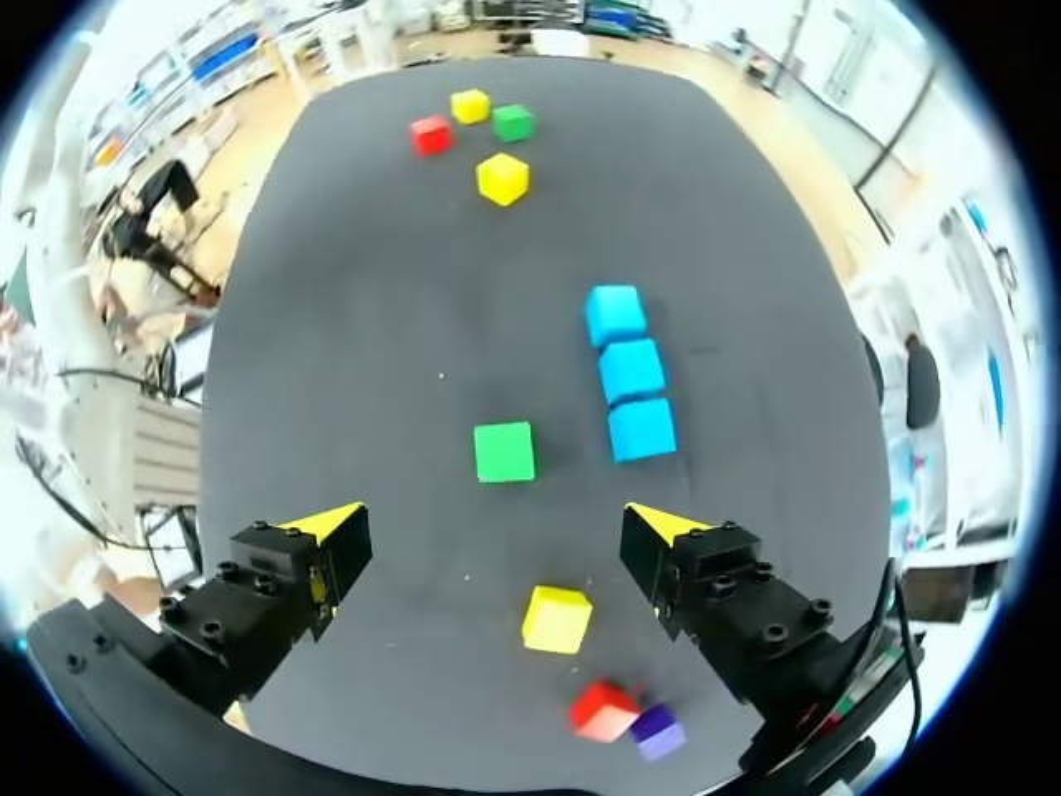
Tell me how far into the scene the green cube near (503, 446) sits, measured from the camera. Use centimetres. It's roughly 18.3 cm from the lens.
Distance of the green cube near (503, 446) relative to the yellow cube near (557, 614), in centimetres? It comes to 9.8 cm.
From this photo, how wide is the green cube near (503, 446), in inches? About 1.2 in across.
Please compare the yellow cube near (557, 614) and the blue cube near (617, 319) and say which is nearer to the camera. Closer: the yellow cube
